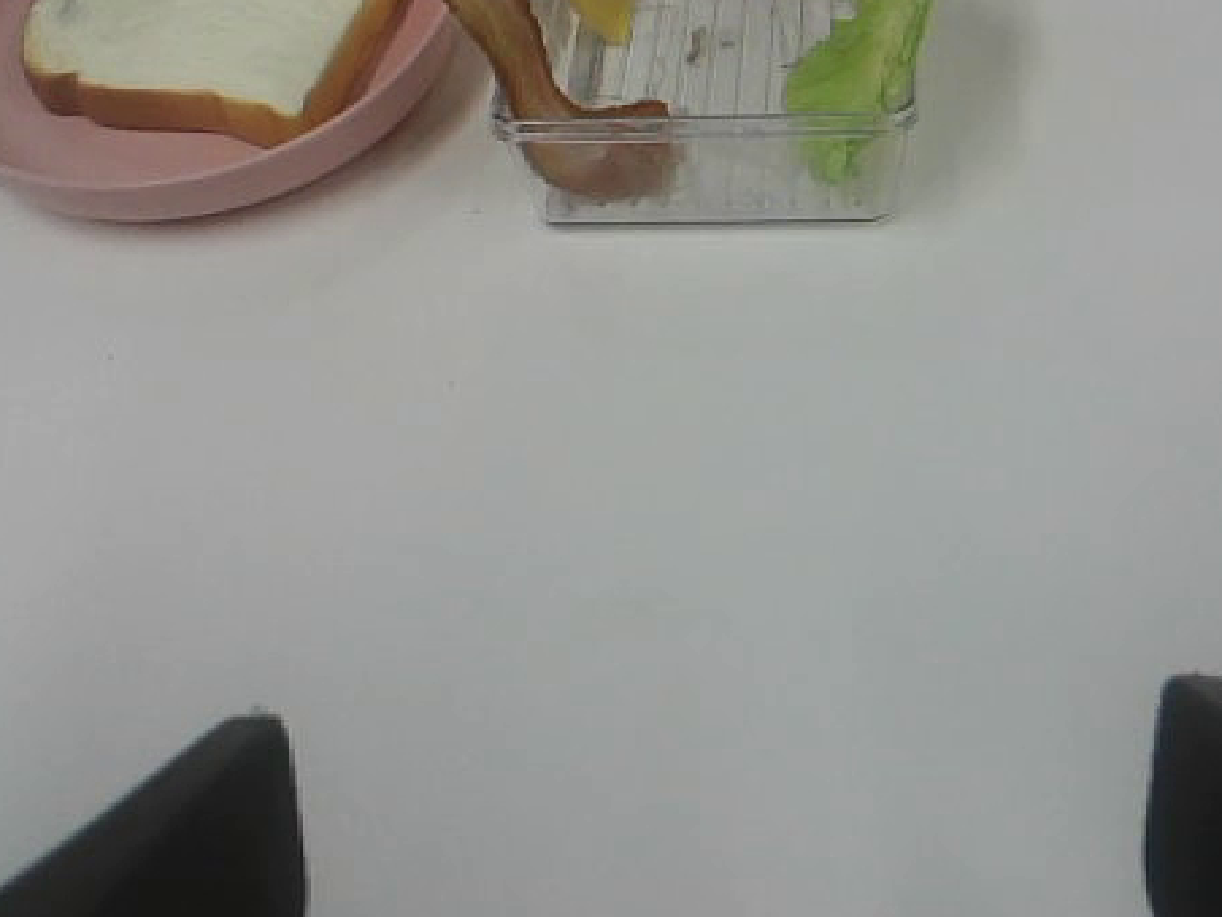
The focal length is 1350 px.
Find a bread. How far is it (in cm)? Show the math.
Pixel: (241, 28)
Edge pixels: (27, 17), (385, 40)
Apparent size = sqrt((385 - 27)**2 + (40 - 17)**2) = 359 px
True size ~ 13.8 cm
Depth = focal length * true size / apparent size = 1350 * 13.8 / 359 = 51.9 cm
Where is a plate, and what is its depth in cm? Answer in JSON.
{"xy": [66, 163], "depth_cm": 47.6}
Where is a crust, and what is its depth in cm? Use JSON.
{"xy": [125, 109], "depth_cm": 47.7}
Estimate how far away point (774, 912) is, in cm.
31.7
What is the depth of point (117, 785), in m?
0.35
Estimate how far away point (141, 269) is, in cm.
45.4
